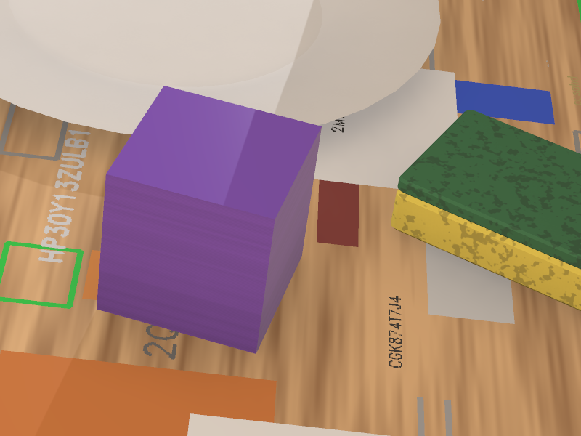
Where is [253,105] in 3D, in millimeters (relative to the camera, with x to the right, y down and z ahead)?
(-15, -47, 767)

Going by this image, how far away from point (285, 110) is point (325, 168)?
1.19 inches

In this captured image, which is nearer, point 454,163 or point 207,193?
point 207,193

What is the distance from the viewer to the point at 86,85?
76.6cm

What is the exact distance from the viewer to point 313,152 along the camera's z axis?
66.9cm

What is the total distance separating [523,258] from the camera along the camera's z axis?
701 millimetres

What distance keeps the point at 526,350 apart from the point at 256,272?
11.0 cm

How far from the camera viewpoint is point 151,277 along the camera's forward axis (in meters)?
0.65

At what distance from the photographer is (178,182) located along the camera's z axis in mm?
634

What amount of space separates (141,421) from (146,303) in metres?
0.05

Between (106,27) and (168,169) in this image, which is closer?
(168,169)

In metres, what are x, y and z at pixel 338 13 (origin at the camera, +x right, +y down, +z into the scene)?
(0.022, -0.093, 0.843)

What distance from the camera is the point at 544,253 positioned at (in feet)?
2.29

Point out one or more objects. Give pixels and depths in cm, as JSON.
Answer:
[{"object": "cube", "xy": [206, 218], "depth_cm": 63.2}]

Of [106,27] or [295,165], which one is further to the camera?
[106,27]

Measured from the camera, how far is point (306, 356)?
66.3cm

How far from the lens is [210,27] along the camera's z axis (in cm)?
82.5
